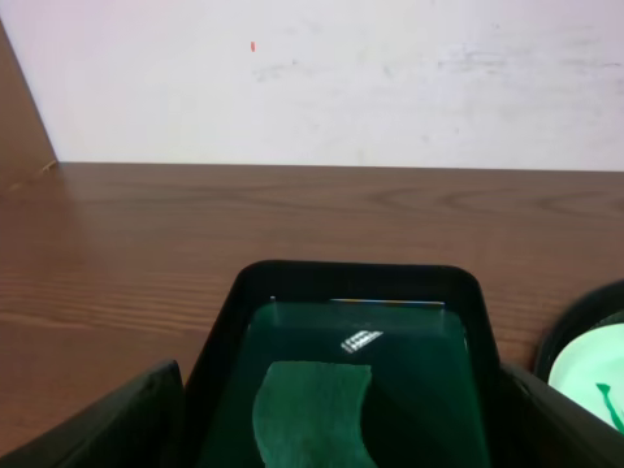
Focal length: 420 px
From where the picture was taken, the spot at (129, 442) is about 0.075 m away.
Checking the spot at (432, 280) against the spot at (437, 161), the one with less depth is the spot at (432, 280).
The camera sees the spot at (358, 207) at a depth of 0.507 m.
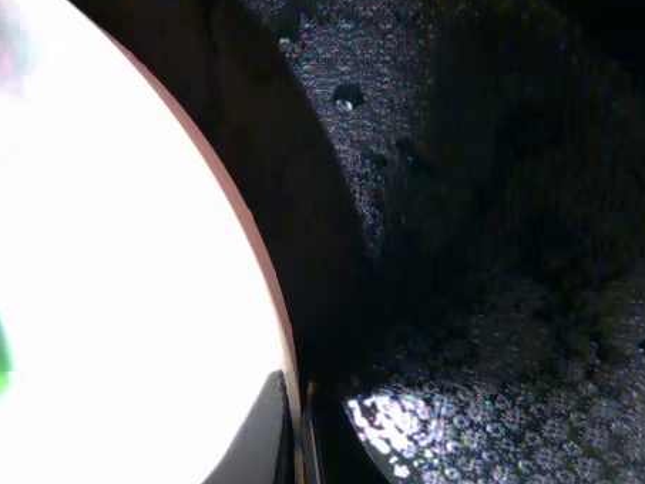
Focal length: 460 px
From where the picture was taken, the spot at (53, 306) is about 0.111 m away.
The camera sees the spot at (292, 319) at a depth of 0.096 m.
